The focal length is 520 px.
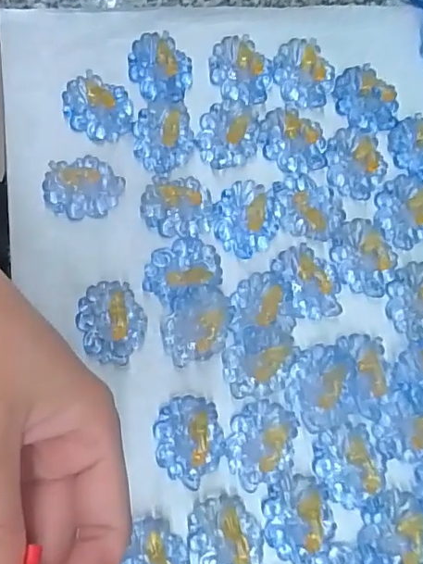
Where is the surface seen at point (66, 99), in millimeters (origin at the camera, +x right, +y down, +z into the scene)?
(-73, -92, 248)

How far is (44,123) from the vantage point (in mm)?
252

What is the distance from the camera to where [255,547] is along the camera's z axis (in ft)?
0.773

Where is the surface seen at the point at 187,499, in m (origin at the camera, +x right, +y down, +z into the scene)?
(-0.012, 0.096, 0.238)

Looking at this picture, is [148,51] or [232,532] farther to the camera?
[148,51]

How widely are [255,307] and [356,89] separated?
128 mm

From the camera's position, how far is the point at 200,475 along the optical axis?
239mm

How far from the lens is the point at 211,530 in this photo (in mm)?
235

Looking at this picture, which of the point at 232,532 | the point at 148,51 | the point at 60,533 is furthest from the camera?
the point at 148,51

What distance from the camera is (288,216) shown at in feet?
0.849

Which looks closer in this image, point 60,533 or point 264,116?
point 60,533

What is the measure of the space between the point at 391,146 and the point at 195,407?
0.164m

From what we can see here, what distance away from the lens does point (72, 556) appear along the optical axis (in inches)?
6.31

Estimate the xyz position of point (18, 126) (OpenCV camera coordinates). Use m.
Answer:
(-0.098, -0.080, 0.252)

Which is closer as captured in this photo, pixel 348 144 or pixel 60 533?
pixel 60 533

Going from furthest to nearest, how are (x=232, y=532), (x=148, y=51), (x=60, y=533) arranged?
(x=148, y=51) → (x=232, y=532) → (x=60, y=533)

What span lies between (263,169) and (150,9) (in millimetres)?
104

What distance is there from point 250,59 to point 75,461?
208mm

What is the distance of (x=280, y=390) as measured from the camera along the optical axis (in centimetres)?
24.8

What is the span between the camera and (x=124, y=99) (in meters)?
0.253

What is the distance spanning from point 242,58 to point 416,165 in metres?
0.105

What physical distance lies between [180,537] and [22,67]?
0.779ft

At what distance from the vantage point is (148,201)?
0.803 feet
